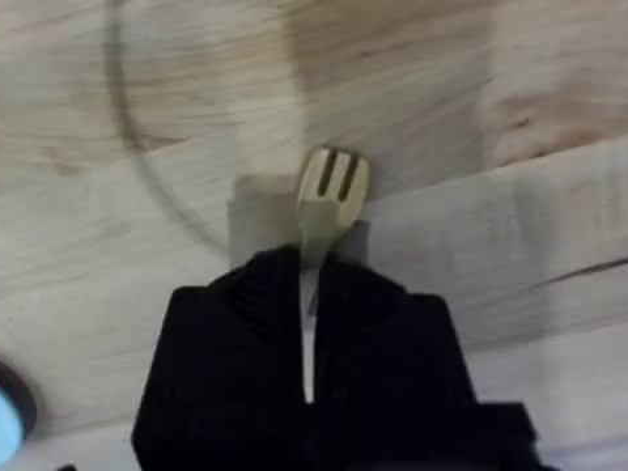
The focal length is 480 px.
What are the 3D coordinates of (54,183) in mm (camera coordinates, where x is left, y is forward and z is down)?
(106, 192, -21)

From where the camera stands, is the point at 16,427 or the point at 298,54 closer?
the point at 298,54

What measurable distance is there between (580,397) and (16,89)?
290mm

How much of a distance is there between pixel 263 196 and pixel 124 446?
0.172 meters

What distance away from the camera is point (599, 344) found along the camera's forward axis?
0.231 m

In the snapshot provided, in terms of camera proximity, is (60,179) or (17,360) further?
(17,360)

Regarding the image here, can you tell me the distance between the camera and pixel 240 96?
176mm

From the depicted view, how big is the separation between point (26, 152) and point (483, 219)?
18.6cm

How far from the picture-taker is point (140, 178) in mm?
191

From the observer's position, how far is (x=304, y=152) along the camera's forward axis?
18.6cm

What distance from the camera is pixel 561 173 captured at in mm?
191

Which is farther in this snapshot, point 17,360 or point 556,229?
point 17,360

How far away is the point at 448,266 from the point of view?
0.210m

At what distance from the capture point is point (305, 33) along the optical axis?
166 mm

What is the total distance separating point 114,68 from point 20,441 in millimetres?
201

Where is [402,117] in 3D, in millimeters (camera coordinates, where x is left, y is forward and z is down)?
(-33, 180, -45)

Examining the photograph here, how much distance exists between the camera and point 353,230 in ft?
0.662
